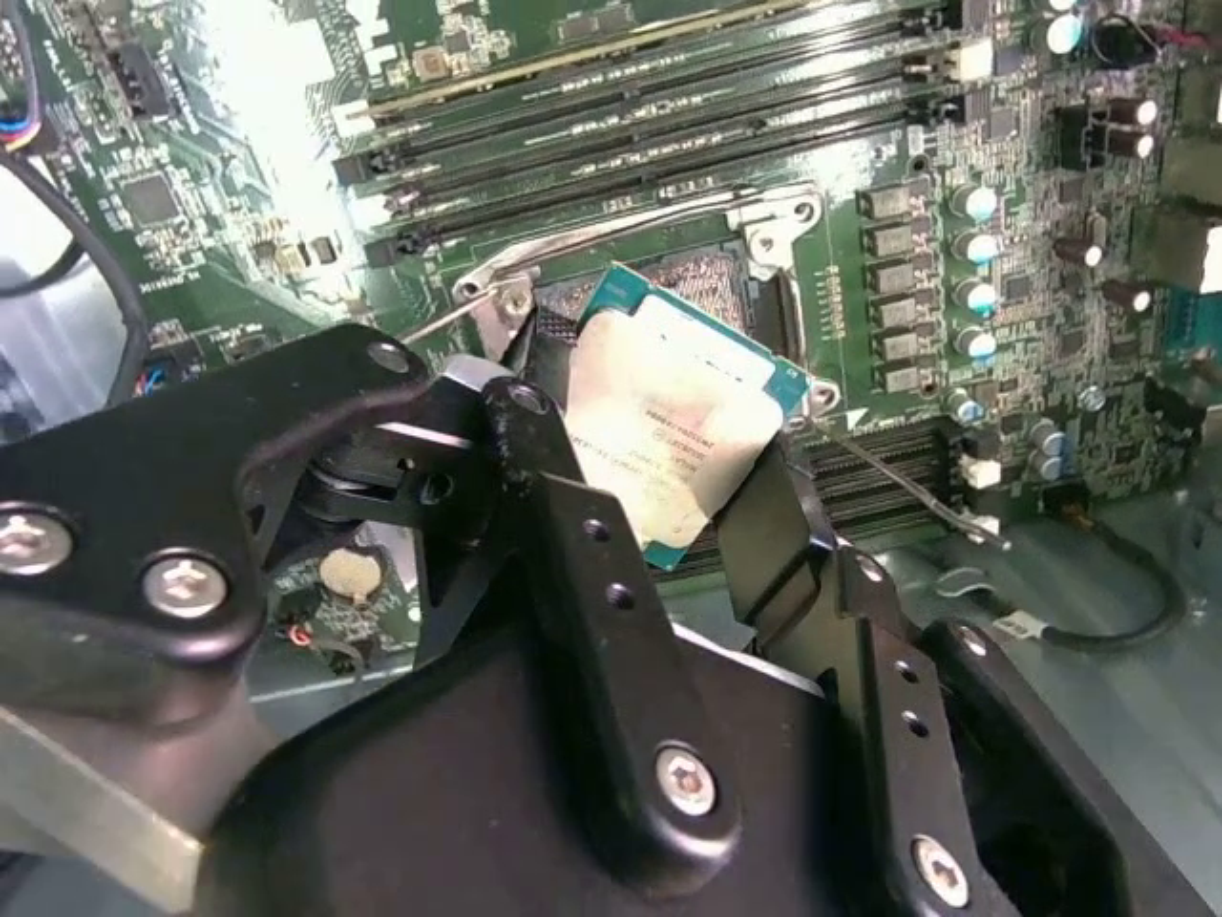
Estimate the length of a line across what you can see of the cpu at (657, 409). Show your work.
Physical size ~ 4.4 cm
Edge pixels: (575, 340), (742, 480)
Apparent size = sqrt((742 - 575)**2 + (480 - 340)**2) = 218 px
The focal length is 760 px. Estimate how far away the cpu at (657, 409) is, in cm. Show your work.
Distance from the camera = focal length * physical size / apparent size = 760 * 4.4 / 218 = 15.3 cm
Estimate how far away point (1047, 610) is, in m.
0.222
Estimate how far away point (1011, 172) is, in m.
0.203
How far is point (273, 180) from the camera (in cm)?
19.8
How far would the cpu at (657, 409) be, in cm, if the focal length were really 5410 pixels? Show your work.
Distance from the camera = focal length * physical size / apparent size = 5410 * 4.4 / 218 = 109.2 cm
